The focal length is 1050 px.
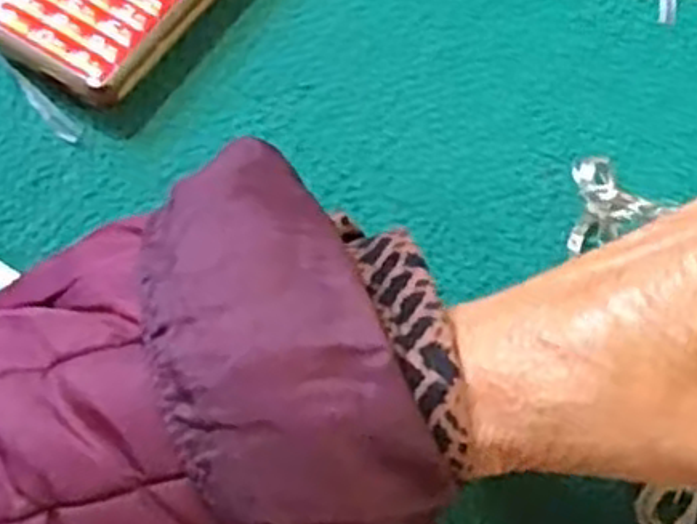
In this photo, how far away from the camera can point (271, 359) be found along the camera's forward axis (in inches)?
9.47

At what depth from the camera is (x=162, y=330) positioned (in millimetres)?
252

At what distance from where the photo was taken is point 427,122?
1.199 feet

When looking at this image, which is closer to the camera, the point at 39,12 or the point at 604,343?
the point at 604,343

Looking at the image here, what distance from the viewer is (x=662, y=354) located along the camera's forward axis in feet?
0.740

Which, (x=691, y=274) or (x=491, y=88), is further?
(x=491, y=88)

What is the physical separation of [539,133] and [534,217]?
3.2 centimetres

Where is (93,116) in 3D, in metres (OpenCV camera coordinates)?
(-0.089, -0.051, 0.368)

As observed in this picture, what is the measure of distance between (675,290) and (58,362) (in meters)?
0.151

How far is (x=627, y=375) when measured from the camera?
0.747 ft

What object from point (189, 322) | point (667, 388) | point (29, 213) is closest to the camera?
point (667, 388)

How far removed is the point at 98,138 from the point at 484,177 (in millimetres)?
134

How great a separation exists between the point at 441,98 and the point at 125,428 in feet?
0.578

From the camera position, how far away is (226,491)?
0.792 ft

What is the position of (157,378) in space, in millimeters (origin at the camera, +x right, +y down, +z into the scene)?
(-45, 27, 249)

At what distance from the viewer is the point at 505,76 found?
14.62 inches

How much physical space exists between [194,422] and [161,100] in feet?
0.526

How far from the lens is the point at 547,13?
1.255 ft

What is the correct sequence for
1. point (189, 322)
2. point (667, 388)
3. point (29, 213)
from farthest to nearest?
point (29, 213), point (189, 322), point (667, 388)

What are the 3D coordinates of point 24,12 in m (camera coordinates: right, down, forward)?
(-0.112, -0.087, 0.366)

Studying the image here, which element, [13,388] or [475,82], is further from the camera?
[475,82]

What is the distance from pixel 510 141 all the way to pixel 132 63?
0.435 feet

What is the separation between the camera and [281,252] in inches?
9.97
